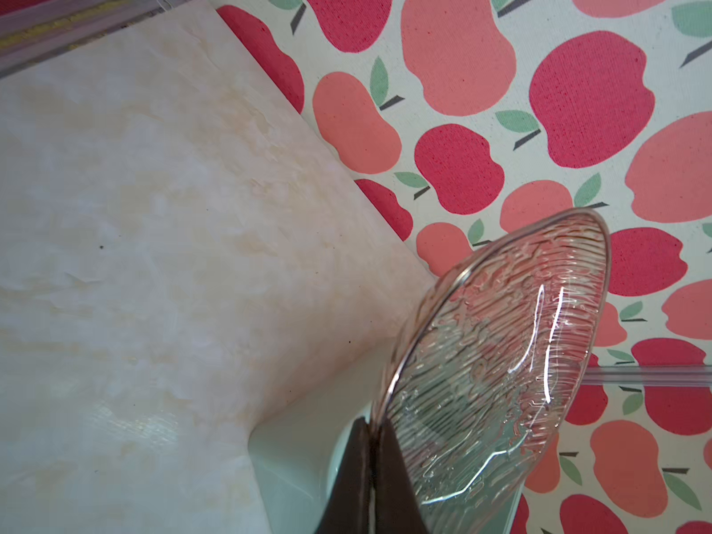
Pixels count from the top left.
- Depth-wise, how much farther is the point at (448, 187) than the point at (32, 186)?
- 11.1 inches.
- How far is the point at (74, 414) from me, looking through this camera?
- 11.1 inches.
- What is the depth value of the point at (342, 49)?
- 18.2 inches.
- Is the point at (212, 229) further back in the scene than the point at (645, 263)?
- No.
- Can you tell how far the point at (71, 386) is from the camera?
- 11.2 inches.
